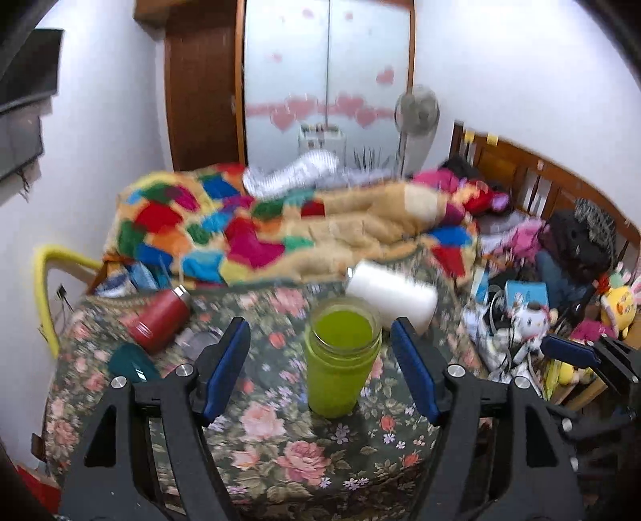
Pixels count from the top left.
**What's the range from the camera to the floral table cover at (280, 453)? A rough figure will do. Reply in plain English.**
In this image, the depth of the floral table cover at (280, 453) is roughly 22 cm.

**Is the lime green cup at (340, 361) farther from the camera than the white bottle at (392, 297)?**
No

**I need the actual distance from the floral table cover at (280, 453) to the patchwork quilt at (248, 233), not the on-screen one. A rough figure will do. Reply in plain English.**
The Euclidean distance from the floral table cover at (280, 453) to the patchwork quilt at (248, 233) measures 57 cm.

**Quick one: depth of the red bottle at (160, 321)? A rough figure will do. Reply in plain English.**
Along the camera's viewing axis, the red bottle at (160, 321) is 31 cm out.

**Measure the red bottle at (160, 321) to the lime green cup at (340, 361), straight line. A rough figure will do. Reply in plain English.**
The distance from the red bottle at (160, 321) to the lime green cup at (340, 361) is 30 cm.

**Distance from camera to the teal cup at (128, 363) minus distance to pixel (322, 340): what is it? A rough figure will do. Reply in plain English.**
From the viewpoint, the teal cup at (128, 363) is farther than pixel (322, 340) by approximately 6 cm.

